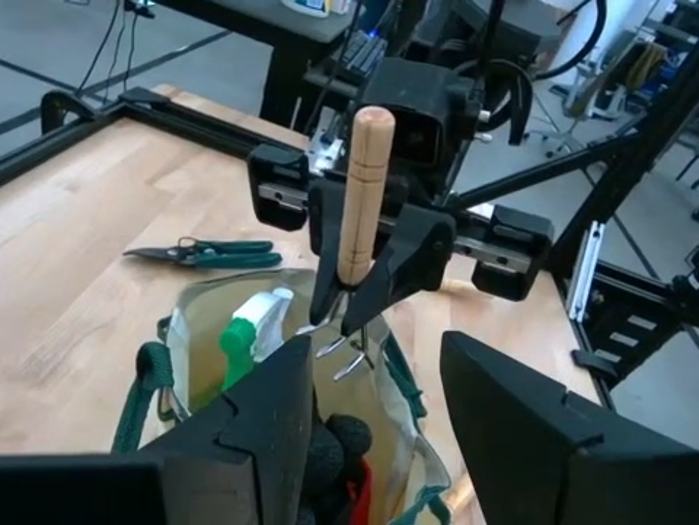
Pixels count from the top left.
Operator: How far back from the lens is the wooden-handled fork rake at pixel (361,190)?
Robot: 19.9 cm
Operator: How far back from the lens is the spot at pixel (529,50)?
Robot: 28.3 cm
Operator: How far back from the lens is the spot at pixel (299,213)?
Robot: 31.4 cm
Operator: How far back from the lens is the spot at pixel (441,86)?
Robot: 25.1 cm
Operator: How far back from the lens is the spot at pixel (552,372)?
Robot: 56.4 cm
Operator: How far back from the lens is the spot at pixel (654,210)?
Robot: 398.4 cm
